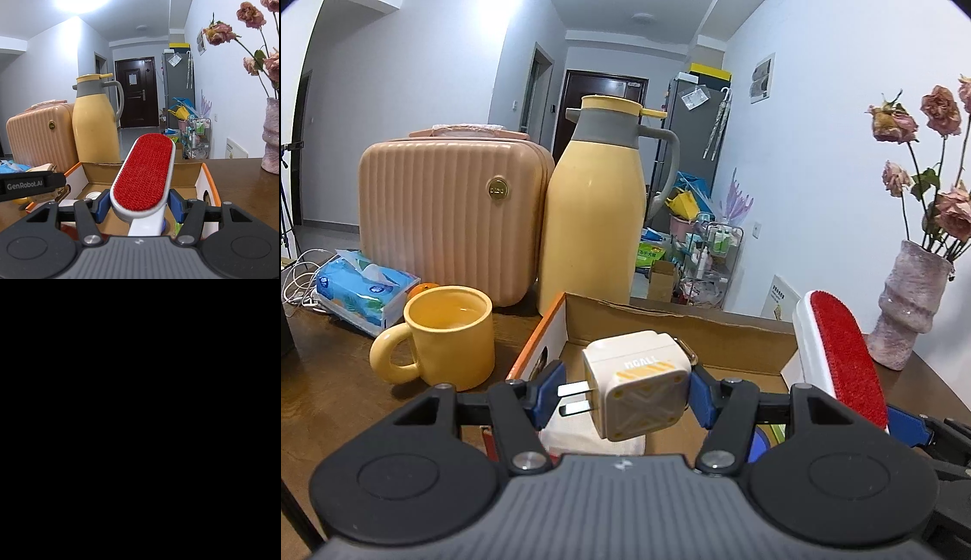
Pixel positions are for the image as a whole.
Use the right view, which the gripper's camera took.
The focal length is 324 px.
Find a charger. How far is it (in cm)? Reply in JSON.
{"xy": [641, 383], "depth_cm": 12.1}
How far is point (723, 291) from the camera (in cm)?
208.9
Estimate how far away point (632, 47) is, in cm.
351.5
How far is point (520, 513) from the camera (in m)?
0.04
